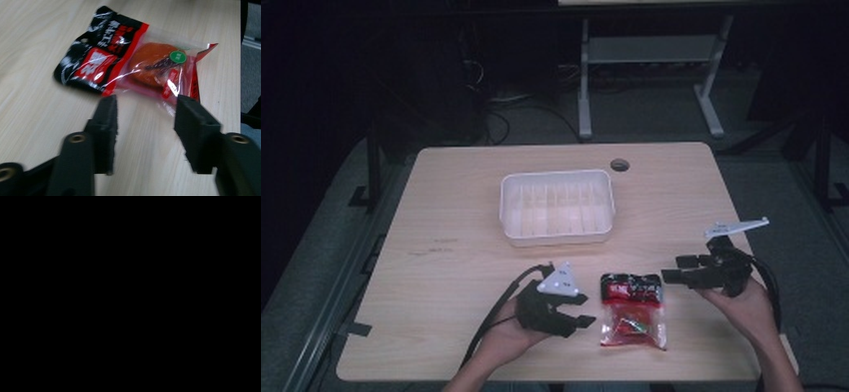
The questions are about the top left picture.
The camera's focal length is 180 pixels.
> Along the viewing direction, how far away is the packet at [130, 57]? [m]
0.19 meters, roughly.
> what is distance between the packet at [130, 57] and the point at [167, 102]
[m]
My estimate is 0.06 meters.
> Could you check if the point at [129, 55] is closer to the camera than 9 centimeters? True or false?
False.
